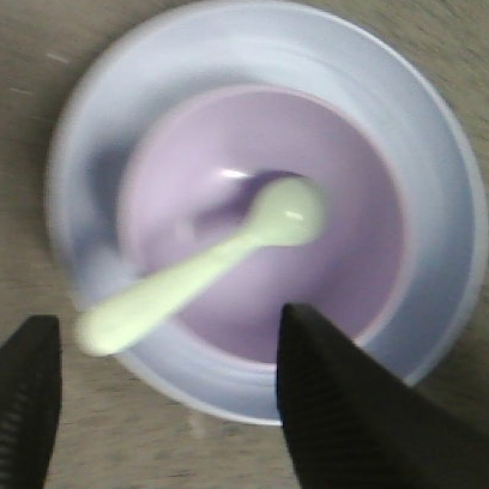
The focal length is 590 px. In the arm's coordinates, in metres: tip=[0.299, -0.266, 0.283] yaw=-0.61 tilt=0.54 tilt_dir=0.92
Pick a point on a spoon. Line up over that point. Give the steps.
Spoon: pixel (203, 269)
Spot straight below the gripper: (153, 315)
Gap right in the image ≈ 0.023 m
Gap up in the image ≈ 0.020 m
Image right, in the arm's axes = (cos(yaw), sin(yaw)) = (cos(-0.61), sin(-0.61)) = (0.820, -0.573)
Image up, in the arm's axes = (-sin(yaw), cos(yaw)) = (0.573, 0.820)
Move = gap right · image right + gap up · image up = 0.023 · (0.820, -0.573) + 0.020 · (0.573, 0.820) = (0.030, 0.003) m
New position = tip + move = (0.299, -0.266) + (0.030, 0.003) = (0.329, -0.263) m
Distance to move = √(0.030² + 0.003²) = 0.030 m
Lined up to begin with (within 0.02 m)? 0.030 ≥ 0.02, so no
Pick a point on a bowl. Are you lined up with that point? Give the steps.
Bowl: pixel (337, 213)
Spot straight below the gripper: (153, 315)
Gap right in the image ≈ 0.095 m
Gap up in the image ≈ 0.049 m
Image right, in the arm's axes = (cos(yaw), sin(yaw)) = (cos(-0.61), sin(-0.61)) = (0.820, -0.573)
Image up, in the arm's axes = (-sin(yaw), cos(yaw)) = (0.573, 0.820)
Move = gap right · image right + gap up · image up = 0.095 · (0.820, -0.573) + 0.049 · (0.573, 0.820) = (0.106, -0.014) m
New position = tip + move = (0.299, -0.266) + (0.106, -0.014) = (0.405, -0.280) m
Distance to move = √(0.106² + (-0.014)²) = 0.107 m
Lined up (within 0.02 m)? 0.107 ≥ 0.02, so no
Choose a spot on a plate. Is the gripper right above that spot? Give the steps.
Plate: pixel (444, 155)
Spot straight below the gripper: (153, 315)
Gap right in the image ≈ 0.151 m
Gap up in the image ≈ 0.080 m
Image right, in the arm's axes = (cos(yaw), sin(yaw)) = (cos(-0.61), sin(-0.61)) = (0.820, -0.573)
Image up, in the arm's axes = (-sin(yaw), cos(yaw)) = (0.573, 0.820)
Move = gap right · image right + gap up · image up = 0.151 · (0.820, -0.573) + 0.080 · (0.573, 0.820) = (0.170, -0.021) m
New position = tip + move = (0.299, -0.266) + (0.170, -0.021) = (0.469, -0.287) m
Distance to move = √(0.170² + (-0.021)²) = 0.171 m
Lined up (within 0.02 m)? 0.171 ≥ 0.02, so no
